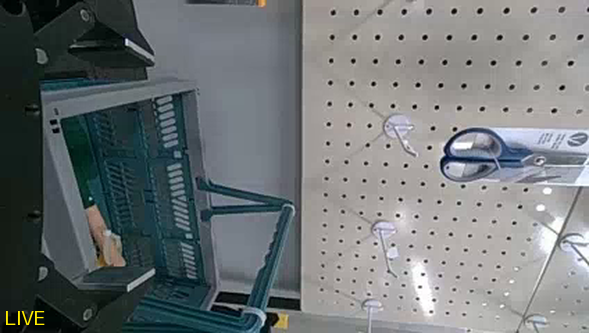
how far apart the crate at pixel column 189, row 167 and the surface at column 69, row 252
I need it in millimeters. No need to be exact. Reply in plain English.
Close to 192mm.
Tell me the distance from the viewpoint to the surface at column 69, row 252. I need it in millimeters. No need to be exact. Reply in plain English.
That's 191mm.
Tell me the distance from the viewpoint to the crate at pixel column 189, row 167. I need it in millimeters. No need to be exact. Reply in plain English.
374mm, roughly.
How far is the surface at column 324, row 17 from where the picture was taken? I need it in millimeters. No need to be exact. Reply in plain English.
The surface at column 324, row 17 sits about 384mm away.
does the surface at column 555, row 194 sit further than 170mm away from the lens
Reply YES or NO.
YES
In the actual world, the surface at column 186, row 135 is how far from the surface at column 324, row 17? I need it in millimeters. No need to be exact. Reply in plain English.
It comes to 228mm.
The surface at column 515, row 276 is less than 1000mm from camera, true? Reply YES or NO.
YES
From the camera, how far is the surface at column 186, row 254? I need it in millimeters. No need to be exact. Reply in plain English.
Approximately 424mm.
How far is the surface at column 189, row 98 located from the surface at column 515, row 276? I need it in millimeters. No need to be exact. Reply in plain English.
Just about 573mm.
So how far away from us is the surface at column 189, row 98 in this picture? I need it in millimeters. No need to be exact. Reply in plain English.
I'd say 343mm.
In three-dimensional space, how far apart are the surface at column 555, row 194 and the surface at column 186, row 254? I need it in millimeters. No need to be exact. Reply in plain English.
Just about 534mm.
